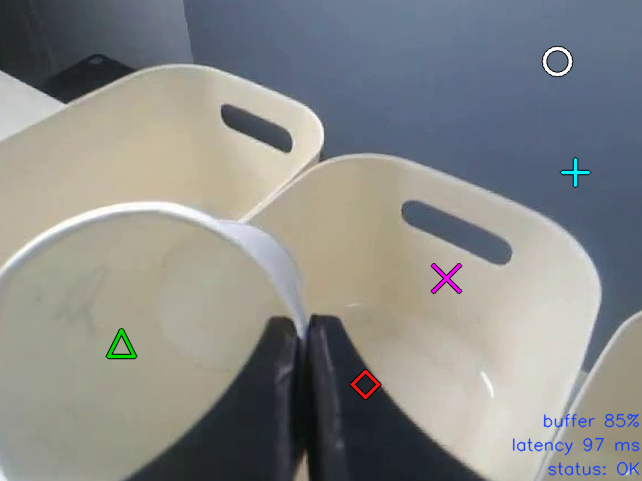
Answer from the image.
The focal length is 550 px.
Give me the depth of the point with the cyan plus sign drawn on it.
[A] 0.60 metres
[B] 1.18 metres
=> A
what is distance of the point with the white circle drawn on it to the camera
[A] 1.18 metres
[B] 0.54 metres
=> B
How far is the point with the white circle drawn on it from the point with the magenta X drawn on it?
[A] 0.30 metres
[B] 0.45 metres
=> A
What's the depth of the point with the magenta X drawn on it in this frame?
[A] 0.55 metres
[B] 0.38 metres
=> B
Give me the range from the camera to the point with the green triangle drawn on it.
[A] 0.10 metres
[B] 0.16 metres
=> B
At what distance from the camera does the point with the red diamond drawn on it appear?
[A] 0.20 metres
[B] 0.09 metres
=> B
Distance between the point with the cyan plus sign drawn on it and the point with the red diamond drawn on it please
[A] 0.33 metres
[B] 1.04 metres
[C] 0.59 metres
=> C
